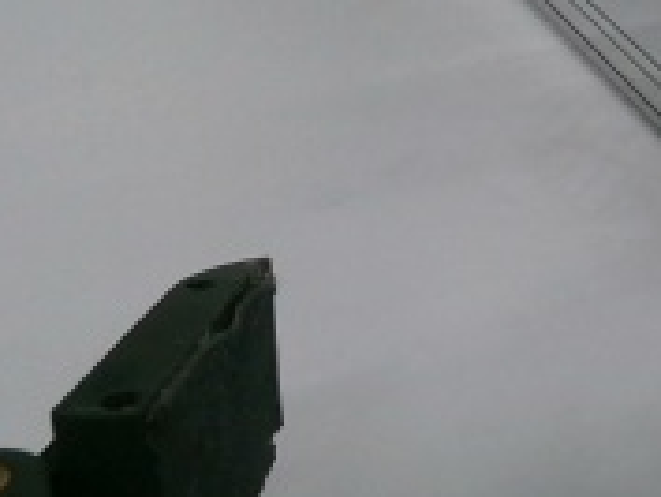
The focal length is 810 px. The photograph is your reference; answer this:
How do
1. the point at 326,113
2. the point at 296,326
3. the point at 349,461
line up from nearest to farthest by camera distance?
the point at 349,461 < the point at 296,326 < the point at 326,113

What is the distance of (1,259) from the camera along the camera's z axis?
18.0 cm

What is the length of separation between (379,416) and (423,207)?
0.056 metres

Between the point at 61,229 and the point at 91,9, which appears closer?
the point at 61,229

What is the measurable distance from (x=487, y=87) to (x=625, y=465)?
4.46 inches

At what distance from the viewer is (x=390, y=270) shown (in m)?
0.167

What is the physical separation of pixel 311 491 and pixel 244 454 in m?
0.055

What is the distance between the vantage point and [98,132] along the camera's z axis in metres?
0.209

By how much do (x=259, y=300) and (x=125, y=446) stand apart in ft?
0.082

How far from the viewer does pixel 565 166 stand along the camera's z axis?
0.610 feet

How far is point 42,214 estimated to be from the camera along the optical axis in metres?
0.189

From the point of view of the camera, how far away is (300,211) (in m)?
0.182

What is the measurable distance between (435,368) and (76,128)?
0.114 meters

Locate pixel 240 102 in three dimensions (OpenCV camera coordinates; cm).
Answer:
(-2.2, -3.7, 21.4)

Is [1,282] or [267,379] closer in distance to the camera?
[267,379]

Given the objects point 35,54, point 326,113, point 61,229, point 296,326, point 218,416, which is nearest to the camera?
point 218,416

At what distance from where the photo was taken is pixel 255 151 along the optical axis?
0.199 metres

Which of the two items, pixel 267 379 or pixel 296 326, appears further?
pixel 296 326

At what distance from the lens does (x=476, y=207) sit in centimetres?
17.9

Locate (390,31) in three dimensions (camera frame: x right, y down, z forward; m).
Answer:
(0.018, -0.062, 0.234)

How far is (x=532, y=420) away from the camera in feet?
0.453

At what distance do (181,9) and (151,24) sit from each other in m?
0.011

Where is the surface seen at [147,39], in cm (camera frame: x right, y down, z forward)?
(-5.0, -5.9, 24.0)
